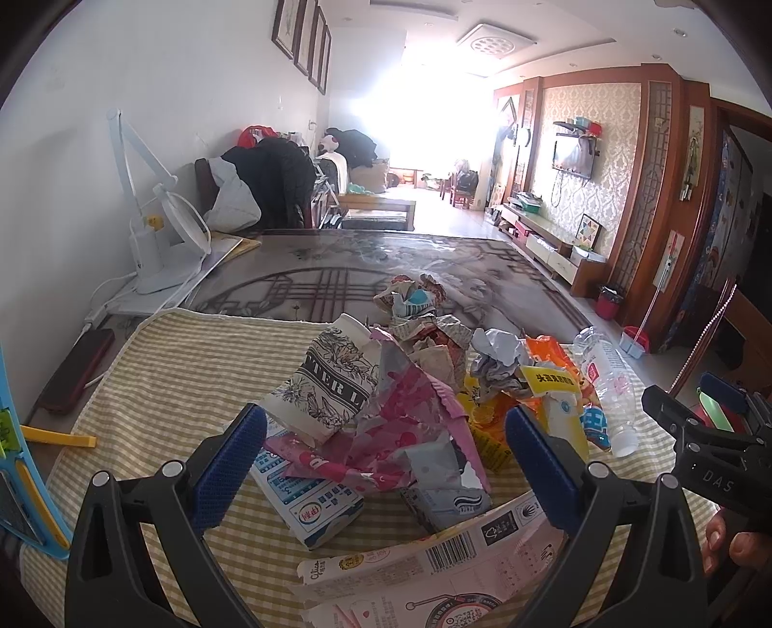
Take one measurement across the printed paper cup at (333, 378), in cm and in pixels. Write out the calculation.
Actual size ≈ 6.8 cm
Edge pixels: (289, 431), (370, 337)
Size in pixels = √((370 − 289)² + (431 − 337)²) = 124 px
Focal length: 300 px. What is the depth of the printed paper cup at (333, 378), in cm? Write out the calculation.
Distance from the camera = focal length × actual size ÷ size in pixels = 300 × 6.8 ÷ 124 = 16.5 cm
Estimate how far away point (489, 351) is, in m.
0.199
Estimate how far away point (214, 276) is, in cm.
45.7
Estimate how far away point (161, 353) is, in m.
0.285
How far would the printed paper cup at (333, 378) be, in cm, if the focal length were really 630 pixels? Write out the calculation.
Distance from the camera = focal length × actual size ÷ size in pixels = 630 × 6.8 ÷ 124 = 34.5 cm
